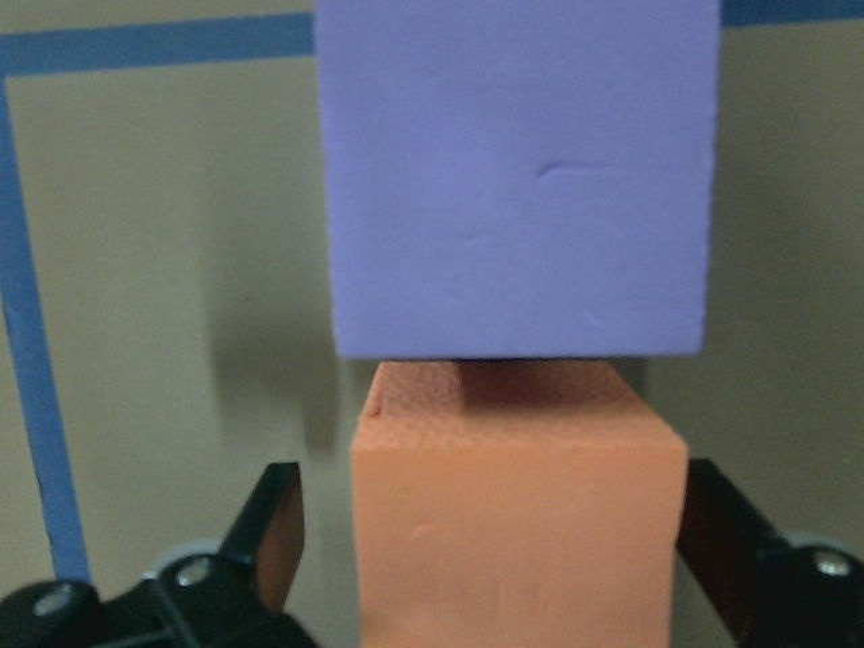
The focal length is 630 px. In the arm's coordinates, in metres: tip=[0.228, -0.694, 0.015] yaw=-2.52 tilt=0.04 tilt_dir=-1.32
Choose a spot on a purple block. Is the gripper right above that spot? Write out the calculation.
Purple block: at (520, 176)
Going straight down, the gripper lands at: (488, 475)
Error right in the image ≈ 0.003 m
Error up in the image ≈ 0.071 m
Image right, in the arm's axes = (cos(yaw), sin(yaw)) = (cos(-2.52), sin(-2.52)) = (-0.813, -0.582)
Image up, in the arm's axes = (-sin(yaw), cos(yaw)) = (0.582, -0.813)
Move = error right × image right + error up × image up = 0.003 × (-0.813, -0.582) + 0.071 × (0.582, -0.813) = (0.039, -0.059) m
New position = tip + move = (0.228, -0.694) + (0.039, -0.059) = (0.267, -0.753) m
Distance to move = √(0.039² + (-0.059)²) = 0.071 m
Lined up (within 0.02 m)? 0.071 ≥ 0.02, so no
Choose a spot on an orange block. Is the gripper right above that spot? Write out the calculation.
Orange block: at (513, 512)
Going straight down, the gripper lands at: (488, 475)
Error right in the image ≈ 0.001 m
Error up in the image ≈ 0.014 m, ignoring height (the point only appears below the landing spot because of the viewpoint)
Image right, in the arm's axes = (cos(yaw), sin(yaw)) = (cos(-2.52), sin(-2.52)) = (-0.813, -0.582)
Image up, in the arm's axes = (-sin(yaw), cos(yaw)) = (0.582, -0.813)
Move = error right × image right + error up × image up = 0.001 × (-0.813, -0.582) + 0.014 × (0.582, -0.813) = (0.007, -0.012) m
New position = tip + move = (0.228, -0.694) + (0.007, -0.012) = (0.235, -0.706) m
Distance to move = √(0.007² + (-0.012)²) = 0.014 m
Lined up (within 0.02 m)? 0.014 < 0.02, so yes
